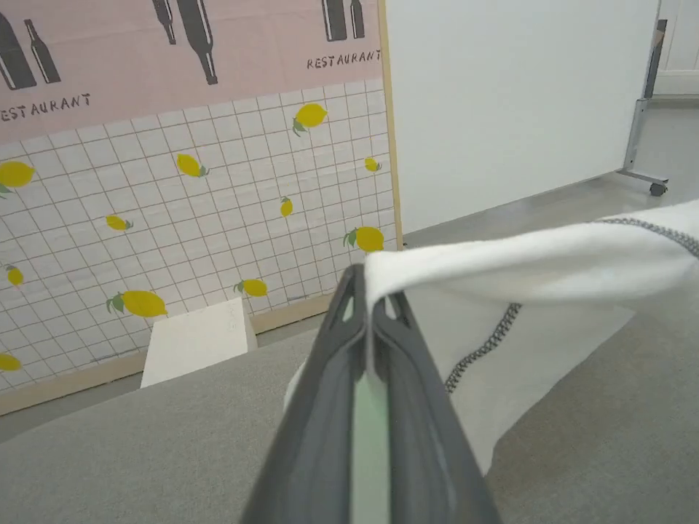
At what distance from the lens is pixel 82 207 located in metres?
0.738

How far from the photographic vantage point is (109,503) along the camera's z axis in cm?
32.9

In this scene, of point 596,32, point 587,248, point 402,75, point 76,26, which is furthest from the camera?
point 596,32

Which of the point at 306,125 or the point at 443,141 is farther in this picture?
the point at 443,141

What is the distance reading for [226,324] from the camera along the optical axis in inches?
34.57

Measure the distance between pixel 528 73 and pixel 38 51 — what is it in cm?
126.4

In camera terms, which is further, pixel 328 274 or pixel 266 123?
pixel 328 274

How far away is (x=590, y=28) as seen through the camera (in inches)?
43.98

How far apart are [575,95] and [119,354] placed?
5.442ft

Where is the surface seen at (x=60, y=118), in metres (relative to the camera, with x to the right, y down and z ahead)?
(-0.540, -0.267, 0.651)

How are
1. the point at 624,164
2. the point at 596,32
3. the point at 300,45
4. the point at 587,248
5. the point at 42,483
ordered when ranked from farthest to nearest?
the point at 624,164 → the point at 596,32 → the point at 300,45 → the point at 42,483 → the point at 587,248

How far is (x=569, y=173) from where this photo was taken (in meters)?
1.397

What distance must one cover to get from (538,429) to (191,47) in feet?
2.672

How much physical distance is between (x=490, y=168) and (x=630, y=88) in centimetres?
67.0

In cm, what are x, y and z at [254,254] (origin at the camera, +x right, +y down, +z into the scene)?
(-24.3, -2.1, 92.1)

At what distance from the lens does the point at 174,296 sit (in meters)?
0.904

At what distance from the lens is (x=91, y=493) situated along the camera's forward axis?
341mm

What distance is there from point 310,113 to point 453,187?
0.634 metres

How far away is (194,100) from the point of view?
713 mm

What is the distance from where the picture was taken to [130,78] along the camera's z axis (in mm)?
659

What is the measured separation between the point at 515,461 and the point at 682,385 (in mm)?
194

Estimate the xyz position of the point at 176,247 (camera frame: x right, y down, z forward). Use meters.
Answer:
(-0.406, -0.036, 0.844)
